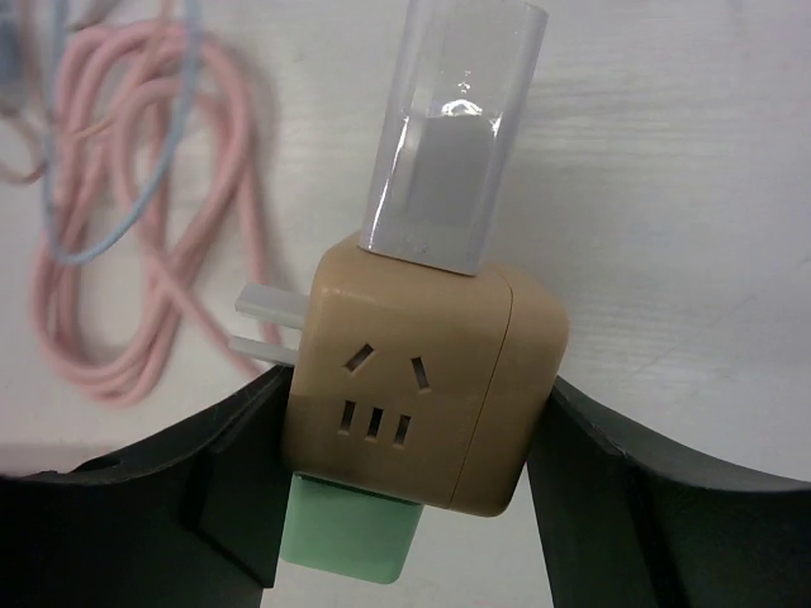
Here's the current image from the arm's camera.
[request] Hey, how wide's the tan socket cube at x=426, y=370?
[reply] 2.2 in
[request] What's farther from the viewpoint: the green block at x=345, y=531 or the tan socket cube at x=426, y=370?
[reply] the green block
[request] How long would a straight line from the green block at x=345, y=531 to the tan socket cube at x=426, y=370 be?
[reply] 2.1 in
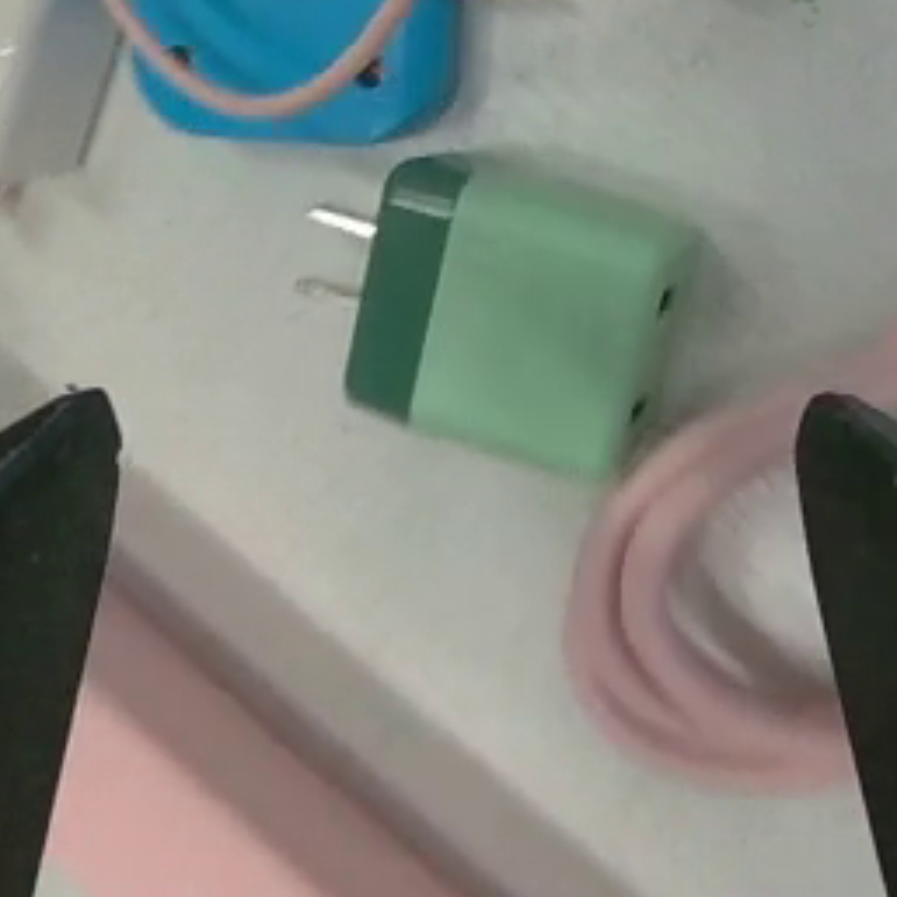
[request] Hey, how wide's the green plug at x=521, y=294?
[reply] 1.8 in
